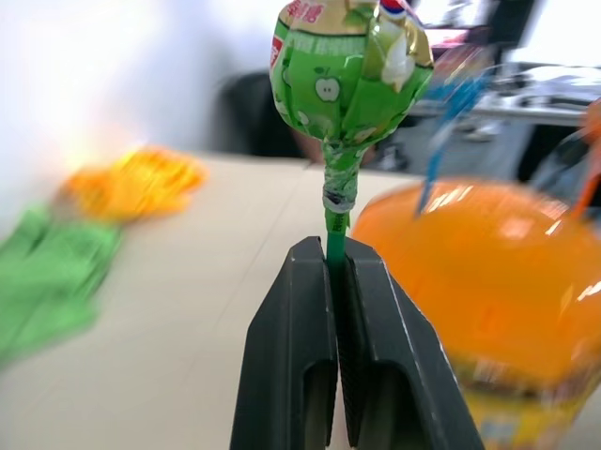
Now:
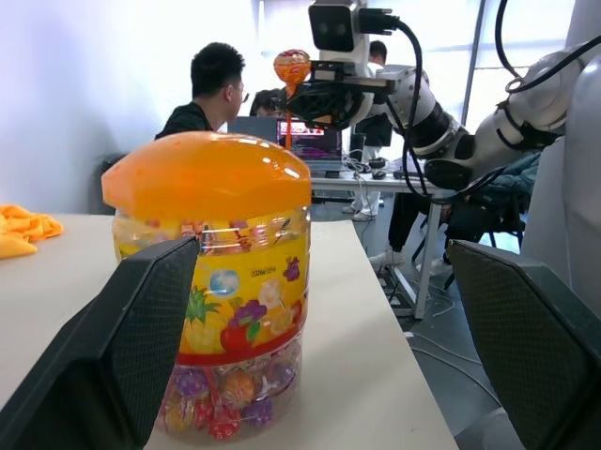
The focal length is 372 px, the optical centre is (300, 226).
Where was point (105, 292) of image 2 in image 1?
on the gripper
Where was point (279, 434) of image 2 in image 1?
out of view
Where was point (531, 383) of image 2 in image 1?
on the gripper
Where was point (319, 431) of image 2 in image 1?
out of view
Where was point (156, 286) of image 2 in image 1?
on the gripper
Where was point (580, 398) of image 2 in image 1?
on the gripper
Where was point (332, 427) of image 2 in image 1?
out of view
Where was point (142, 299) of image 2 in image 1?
on the gripper
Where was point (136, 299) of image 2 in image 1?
on the gripper
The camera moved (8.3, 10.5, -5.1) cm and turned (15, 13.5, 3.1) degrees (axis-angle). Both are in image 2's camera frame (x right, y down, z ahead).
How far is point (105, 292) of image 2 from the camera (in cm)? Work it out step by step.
Same point in image 1: it moves with the camera, so can't triangulate
Depth ≈ 6.6 cm
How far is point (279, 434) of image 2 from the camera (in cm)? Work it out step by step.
Same point in image 1: out of view, so can't triangulate
Depth ≈ 28.3 cm
